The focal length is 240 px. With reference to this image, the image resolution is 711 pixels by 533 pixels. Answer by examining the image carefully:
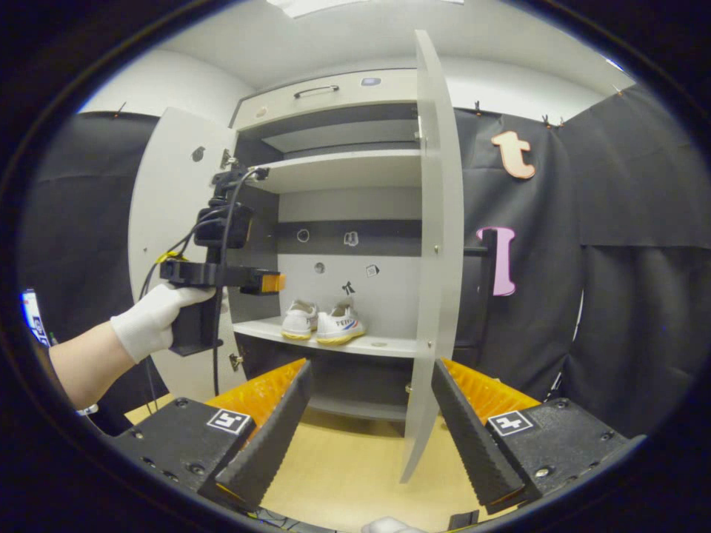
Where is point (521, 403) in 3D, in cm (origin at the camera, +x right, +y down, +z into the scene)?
(7.4, 7.1, 7.0)

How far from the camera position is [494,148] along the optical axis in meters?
0.807

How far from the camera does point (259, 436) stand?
0.205ft

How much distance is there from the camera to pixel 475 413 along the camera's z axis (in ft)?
0.243

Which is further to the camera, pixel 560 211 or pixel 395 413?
pixel 560 211

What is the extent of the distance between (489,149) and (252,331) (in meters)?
1.197

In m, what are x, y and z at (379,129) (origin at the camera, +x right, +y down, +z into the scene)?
(0.060, -0.441, 0.562)

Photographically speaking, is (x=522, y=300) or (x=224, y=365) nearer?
(x=224, y=365)

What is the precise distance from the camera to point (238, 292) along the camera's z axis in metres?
0.591

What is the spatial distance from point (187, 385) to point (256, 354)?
28.9 centimetres

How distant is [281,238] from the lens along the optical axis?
80.2cm

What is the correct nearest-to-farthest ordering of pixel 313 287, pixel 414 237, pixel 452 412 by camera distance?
pixel 452 412
pixel 414 237
pixel 313 287

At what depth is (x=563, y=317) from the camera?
0.738 m

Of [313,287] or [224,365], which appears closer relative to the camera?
[224,365]

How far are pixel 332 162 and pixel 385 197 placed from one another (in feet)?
0.908

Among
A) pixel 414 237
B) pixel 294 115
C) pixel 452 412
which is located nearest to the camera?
pixel 452 412

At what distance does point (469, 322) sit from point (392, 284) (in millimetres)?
436

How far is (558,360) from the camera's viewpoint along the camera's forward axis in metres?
0.745

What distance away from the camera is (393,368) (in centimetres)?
69.2

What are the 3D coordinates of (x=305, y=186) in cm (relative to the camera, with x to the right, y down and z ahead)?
(-15.8, -28.3, 68.9)

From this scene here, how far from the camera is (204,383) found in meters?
0.411

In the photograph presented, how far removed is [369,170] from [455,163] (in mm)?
411

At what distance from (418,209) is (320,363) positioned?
2.119ft
